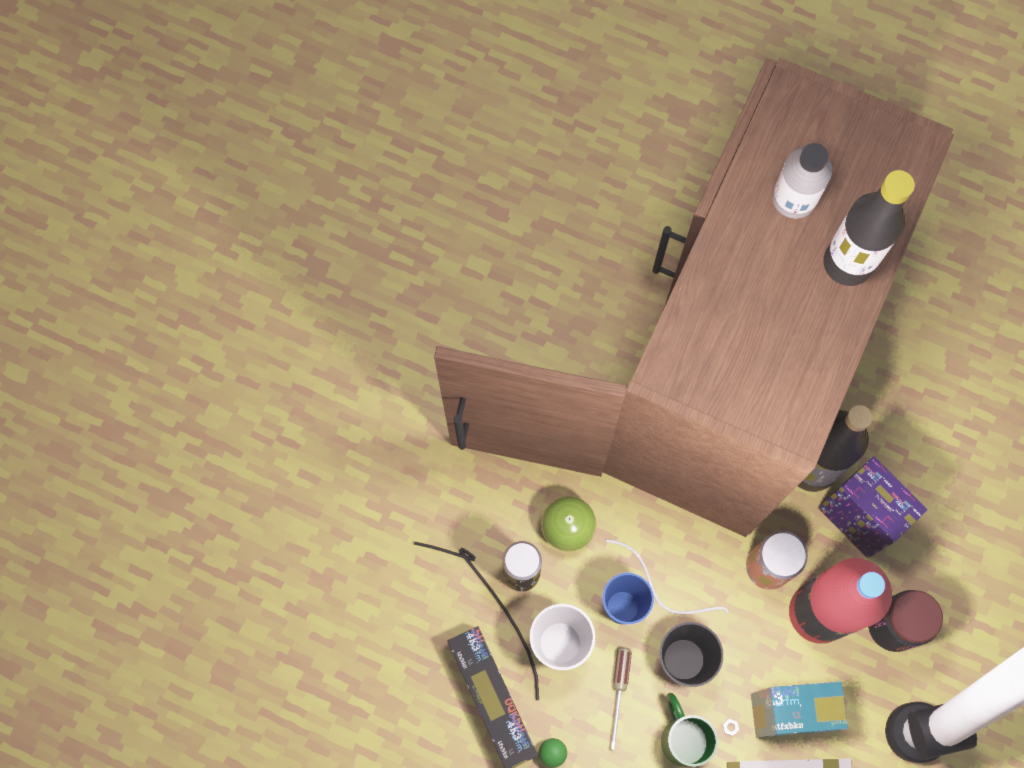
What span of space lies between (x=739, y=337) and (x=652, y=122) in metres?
0.678

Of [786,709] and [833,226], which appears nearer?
[833,226]

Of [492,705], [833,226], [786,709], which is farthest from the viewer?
[492,705]

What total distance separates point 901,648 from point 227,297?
1100 millimetres

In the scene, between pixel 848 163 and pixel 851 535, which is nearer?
pixel 848 163

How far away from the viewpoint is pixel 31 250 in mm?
2185

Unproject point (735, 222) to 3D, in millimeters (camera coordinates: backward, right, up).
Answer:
(-1700, 265, 191)

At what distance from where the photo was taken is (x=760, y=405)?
5.385 ft

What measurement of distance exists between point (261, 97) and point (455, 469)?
672 mm

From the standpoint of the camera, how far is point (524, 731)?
6.422ft

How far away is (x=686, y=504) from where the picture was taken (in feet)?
6.701

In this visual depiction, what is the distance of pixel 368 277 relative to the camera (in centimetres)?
217.3

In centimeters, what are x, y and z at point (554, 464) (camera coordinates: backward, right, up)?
(-207.5, 6.1, -11.6)

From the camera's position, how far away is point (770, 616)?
203.8cm

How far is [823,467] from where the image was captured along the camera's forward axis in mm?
1940

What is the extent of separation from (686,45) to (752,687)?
0.999 m

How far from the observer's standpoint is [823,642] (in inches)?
79.08
